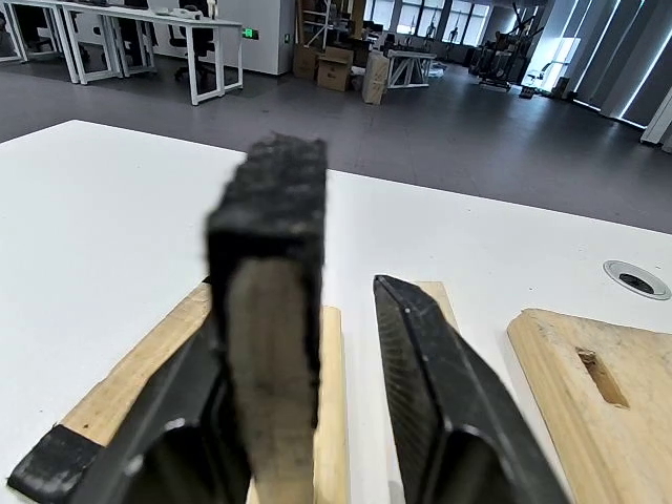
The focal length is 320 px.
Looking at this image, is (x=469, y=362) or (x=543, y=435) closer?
(x=469, y=362)

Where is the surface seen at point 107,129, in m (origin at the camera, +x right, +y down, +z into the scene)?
(-0.304, -0.184, 0.421)

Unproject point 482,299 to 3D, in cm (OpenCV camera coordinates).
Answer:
(11.6, 2.5, 25.3)

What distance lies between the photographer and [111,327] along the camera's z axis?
0.186 metres

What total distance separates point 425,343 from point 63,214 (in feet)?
1.060

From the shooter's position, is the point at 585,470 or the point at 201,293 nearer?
the point at 585,470

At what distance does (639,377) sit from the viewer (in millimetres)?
178

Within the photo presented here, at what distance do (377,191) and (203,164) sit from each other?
0.212 meters

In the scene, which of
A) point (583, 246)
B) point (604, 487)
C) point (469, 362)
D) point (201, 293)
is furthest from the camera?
point (583, 246)

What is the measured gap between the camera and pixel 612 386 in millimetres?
173

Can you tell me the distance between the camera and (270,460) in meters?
0.062

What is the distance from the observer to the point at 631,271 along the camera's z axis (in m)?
0.324

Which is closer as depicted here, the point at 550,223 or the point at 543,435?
the point at 543,435

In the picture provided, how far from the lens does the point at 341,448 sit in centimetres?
13.4

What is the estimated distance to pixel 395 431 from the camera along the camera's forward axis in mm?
74

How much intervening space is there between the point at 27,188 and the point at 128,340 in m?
0.228

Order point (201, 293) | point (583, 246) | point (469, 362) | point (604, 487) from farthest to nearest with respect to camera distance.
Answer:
point (583, 246) → point (201, 293) → point (604, 487) → point (469, 362)

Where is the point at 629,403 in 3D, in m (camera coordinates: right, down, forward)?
(0.151, 0.070, 0.162)

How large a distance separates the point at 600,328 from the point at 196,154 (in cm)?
43.5

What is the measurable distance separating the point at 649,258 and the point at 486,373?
1.415ft

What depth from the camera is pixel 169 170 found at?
0.356m

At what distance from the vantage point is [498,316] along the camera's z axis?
0.241 m

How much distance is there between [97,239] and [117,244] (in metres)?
0.017
